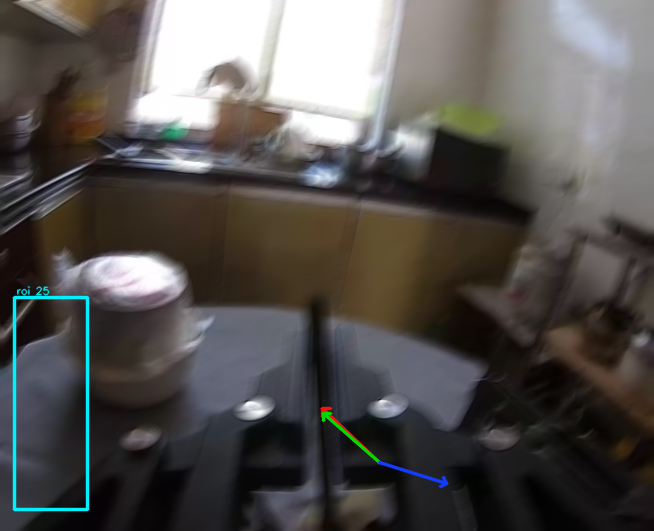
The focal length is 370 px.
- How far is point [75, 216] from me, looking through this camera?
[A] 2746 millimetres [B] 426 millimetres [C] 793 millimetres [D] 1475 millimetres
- [C] 793 millimetres
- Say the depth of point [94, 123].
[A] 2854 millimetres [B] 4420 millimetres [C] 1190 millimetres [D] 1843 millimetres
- [C] 1190 millimetres
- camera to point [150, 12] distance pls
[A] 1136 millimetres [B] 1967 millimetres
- [A] 1136 millimetres
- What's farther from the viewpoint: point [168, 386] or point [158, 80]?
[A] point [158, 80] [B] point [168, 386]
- [A] point [158, 80]
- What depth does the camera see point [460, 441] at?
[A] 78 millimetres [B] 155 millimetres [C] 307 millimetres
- [A] 78 millimetres
